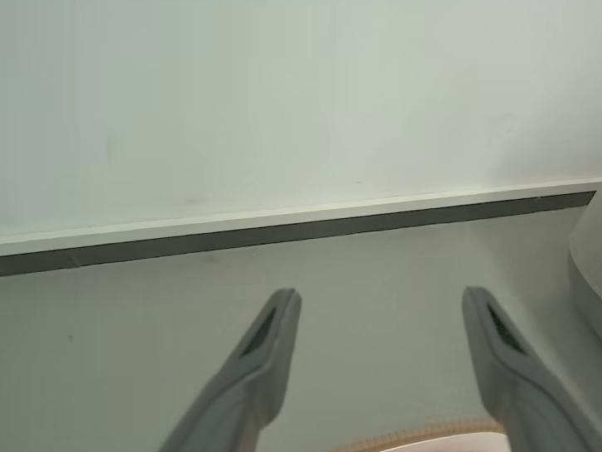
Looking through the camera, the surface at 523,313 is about 58cm away.
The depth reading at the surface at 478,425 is 32cm.
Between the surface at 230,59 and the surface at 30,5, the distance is 20cm.
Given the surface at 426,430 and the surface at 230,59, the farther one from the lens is the surface at 230,59.
